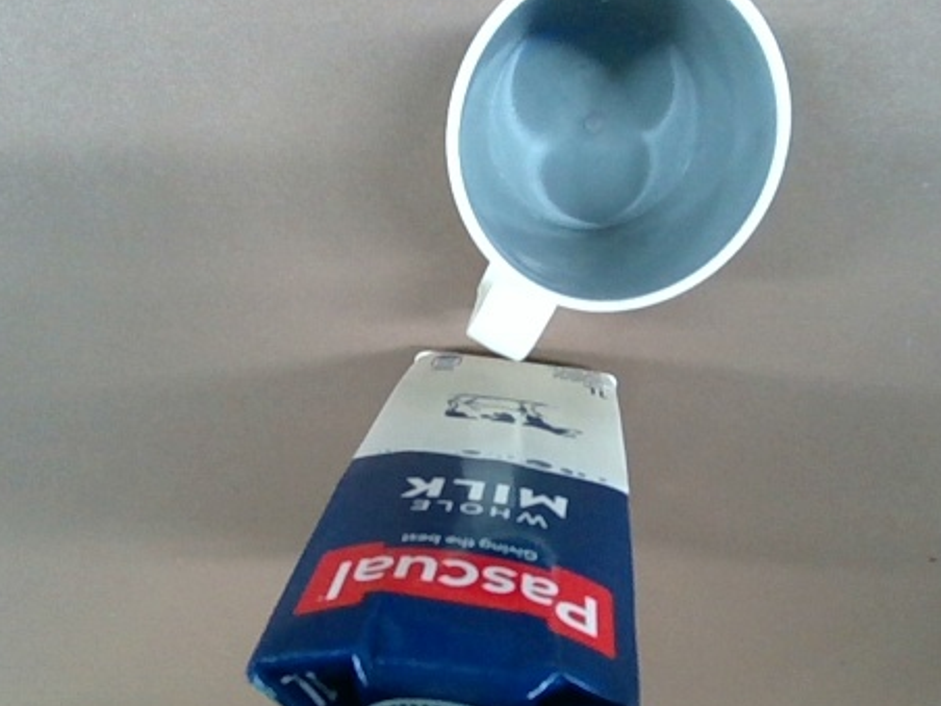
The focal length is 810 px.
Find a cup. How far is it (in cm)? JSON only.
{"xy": [621, 109], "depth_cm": 27.4}
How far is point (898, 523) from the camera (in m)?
0.334
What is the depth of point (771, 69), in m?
0.180
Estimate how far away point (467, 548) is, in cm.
14.7
